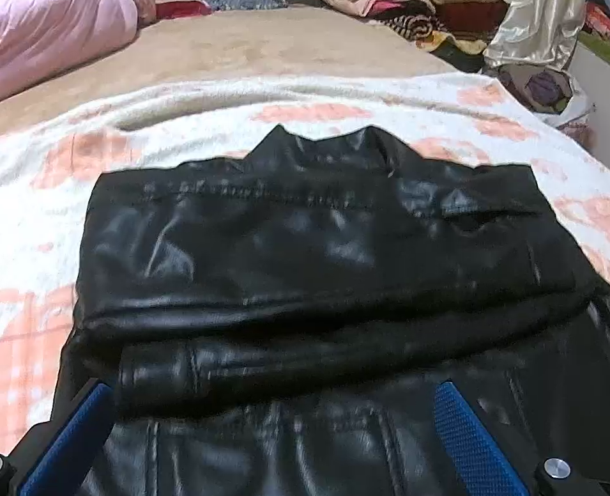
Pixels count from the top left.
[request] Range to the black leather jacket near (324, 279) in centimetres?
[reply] 25.3 centimetres, roughly.
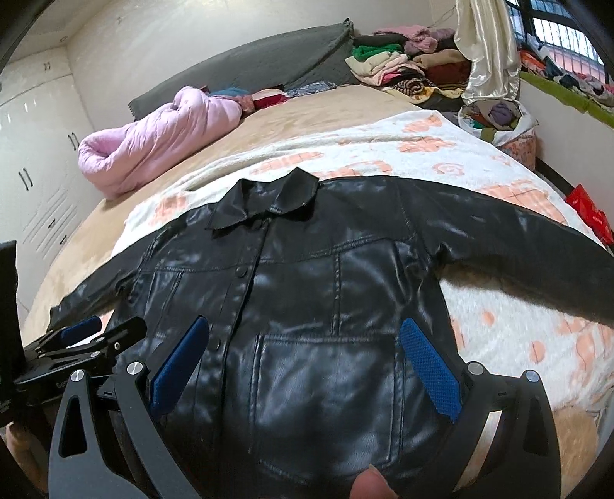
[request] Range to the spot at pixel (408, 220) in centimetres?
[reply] 26.3 centimetres, roughly.
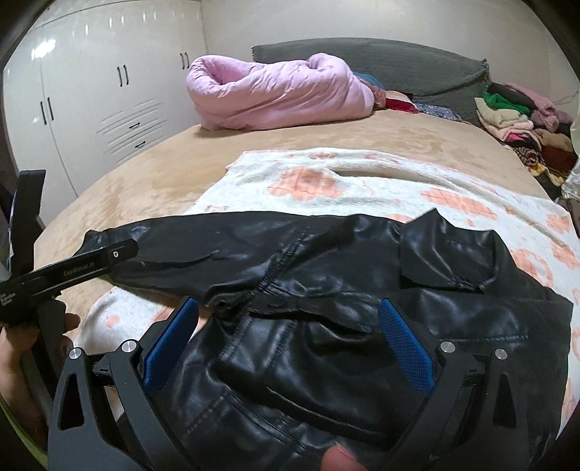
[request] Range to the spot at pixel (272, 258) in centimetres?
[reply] 24.5 centimetres, roughly.
